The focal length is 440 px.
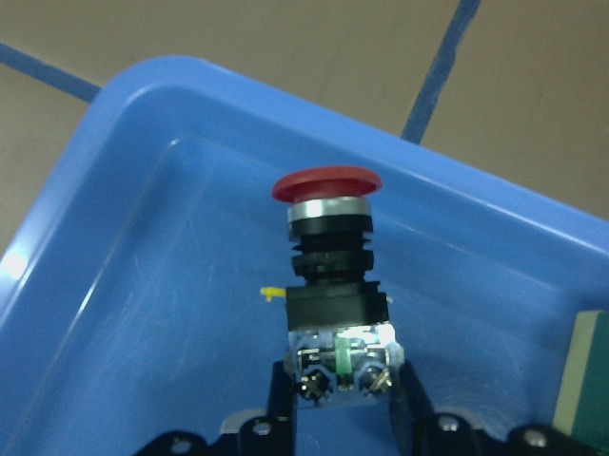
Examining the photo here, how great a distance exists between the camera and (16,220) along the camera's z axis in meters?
0.207

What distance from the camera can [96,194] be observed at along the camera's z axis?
0.189 m

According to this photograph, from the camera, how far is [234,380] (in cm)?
18.9

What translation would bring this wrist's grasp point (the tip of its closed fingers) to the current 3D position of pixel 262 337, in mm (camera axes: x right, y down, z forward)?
(-32, -10, 34)

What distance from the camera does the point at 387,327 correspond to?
13.9cm

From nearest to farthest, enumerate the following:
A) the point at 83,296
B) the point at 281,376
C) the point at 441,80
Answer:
1. the point at 281,376
2. the point at 83,296
3. the point at 441,80

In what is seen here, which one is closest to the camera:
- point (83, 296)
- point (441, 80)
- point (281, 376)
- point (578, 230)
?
point (281, 376)

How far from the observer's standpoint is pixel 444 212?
18.5 cm

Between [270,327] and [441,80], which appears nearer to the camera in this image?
[270,327]

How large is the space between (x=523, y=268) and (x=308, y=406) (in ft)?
0.372

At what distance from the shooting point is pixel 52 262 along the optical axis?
0.179m

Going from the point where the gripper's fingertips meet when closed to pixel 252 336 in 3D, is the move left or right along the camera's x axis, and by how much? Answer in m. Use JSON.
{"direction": "left", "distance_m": 0.036}

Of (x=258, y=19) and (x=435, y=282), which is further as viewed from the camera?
(x=258, y=19)

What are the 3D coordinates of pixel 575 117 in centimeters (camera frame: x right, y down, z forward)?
(13.5, -5.7, 22.2)

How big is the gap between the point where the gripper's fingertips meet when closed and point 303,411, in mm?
30

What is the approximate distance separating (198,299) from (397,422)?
107mm

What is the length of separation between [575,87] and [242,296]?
0.198 meters

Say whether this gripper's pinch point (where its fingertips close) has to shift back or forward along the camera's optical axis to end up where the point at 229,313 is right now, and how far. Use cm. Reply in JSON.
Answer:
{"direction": "forward", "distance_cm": 3.6}

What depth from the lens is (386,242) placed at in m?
0.203

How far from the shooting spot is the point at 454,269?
20.0 centimetres

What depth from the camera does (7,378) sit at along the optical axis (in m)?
0.175

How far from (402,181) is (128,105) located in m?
0.119

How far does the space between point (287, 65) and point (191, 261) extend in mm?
112

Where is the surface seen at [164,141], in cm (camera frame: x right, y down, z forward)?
(-6.7, -4.2, 20.8)

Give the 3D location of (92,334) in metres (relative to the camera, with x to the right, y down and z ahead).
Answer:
(-0.094, 0.046, 0.194)

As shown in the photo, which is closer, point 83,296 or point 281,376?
point 281,376

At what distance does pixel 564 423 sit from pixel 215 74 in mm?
201
